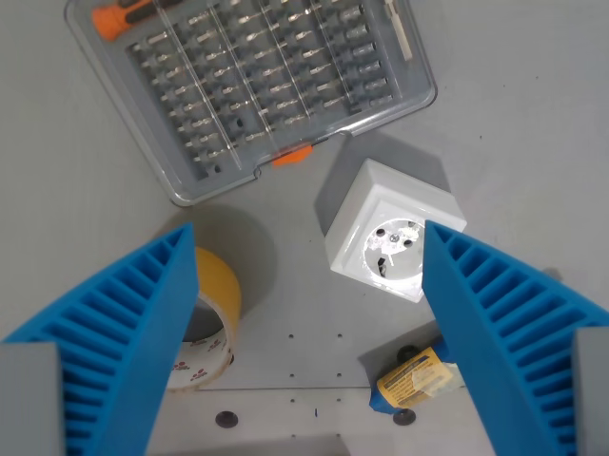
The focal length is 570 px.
Estimate how far the white socket near (390, 233) lies from point (547, 421) in the physical scene. [centimetres]

26

How far back from the lens is point (547, 421)? [centimetres]

9

Tell me the distance between the camera and point (95, 56). [centimetres]

32

what depth is the white socket near (390, 233) at
[centimetres]

35

Figure out whether point (501, 91) or point (541, 259) is nearer the camera.

point (501, 91)

Please compute the straight-line distance between point (501, 91) and point (541, 259). [centimetres]

12

Quick one: depth of point (485, 182)? [centimetres]

37

